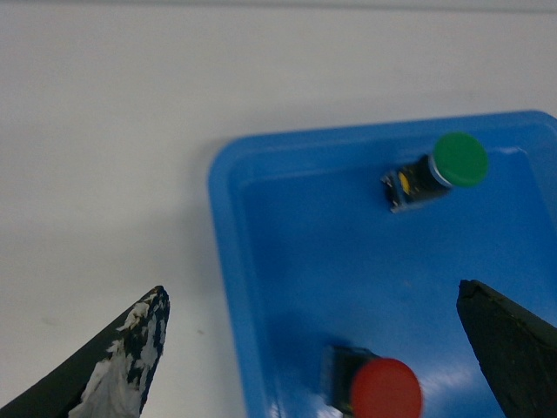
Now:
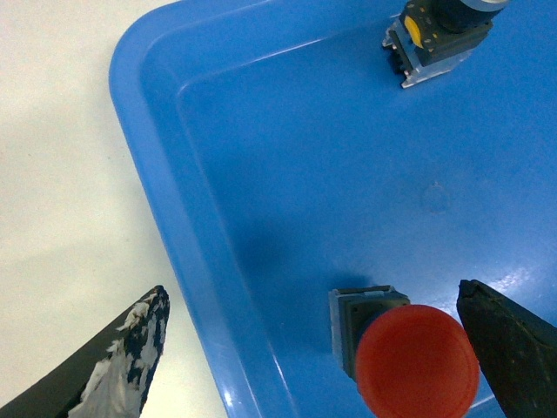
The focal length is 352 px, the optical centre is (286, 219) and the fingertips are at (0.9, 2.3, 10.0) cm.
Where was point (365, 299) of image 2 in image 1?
[353, 354]
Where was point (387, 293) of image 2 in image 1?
[367, 352]
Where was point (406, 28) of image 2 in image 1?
[399, 178]
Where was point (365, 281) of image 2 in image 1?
[350, 343]
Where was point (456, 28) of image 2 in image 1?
[429, 188]
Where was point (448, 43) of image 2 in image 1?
[424, 195]
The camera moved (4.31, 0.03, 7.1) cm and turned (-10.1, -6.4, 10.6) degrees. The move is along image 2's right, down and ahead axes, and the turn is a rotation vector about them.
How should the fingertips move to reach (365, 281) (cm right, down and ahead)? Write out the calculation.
Match in image 1: (350, 343)
Lens distortion: small
With the camera's turn undone = (350, 343) rotated by (10.1, 6.4, -10.6) degrees = (404, 262)
Shift in x = 404 - 365 = 39 px
Pixels from centre = 404 - 286 = 118 px
Depth = (focal length * move right - pixels from centre * move ahead) / shift = (352 * 4.31 - 118 * 7.1) / 39 = (1517.12 - 837.8) / 39 = 679.32 / 39 = 17.4 cm
Right of the camera = (x - centre x) * depth / focal length = (365 - 286) * 17.4 / 352 = 3.9 cm
Down from the camera = (y - centre y) * depth / focal length = (281 - 219) * 17.4 / 352 = 3.1 cm
From the fingertips = (right, down, depth) - fingertips = (3.9, 3.1, 17.4) - (0.9, 2.3, 10.0) = (3.0, 0.8, 7.4) cm
Would closing now pinch that exact spot? no
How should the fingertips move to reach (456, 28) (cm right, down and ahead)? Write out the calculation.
Match in image 1: (429, 188)
Lens distortion: small
With the camera's turn undone = (429, 188) rotated by (10.1, 6.4, -10.6) degrees = (469, 88)
Shift in y = 88 - 28 = 60 px
Pixels from centre = 88 - 219 = -131 px
Depth = (focal length * move down - pixels from centre * move ahead) / shift = (352 * 0.03 - (-131) * 7.1) / 60 = (10.56 - (-930.1)) / 60 = 940.66 / 60 = 15.7 cm
Right of the camera = (x - centre x) * depth / focal length = (456 - 286) * 15.7 / 352 = 7.6 cm
Down from the camera = (y - centre y) * depth / focal length = (28 - 219) * 15.7 / 352 = -8.5 cm
From the fingertips = (right, down, depth) - fingertips = (7.6, -8.5, 15.7) - (0.9, 2.3, 10.0) = (6.7, -10.8, 5.7) cm
Would closing now pinch that exact spot? no
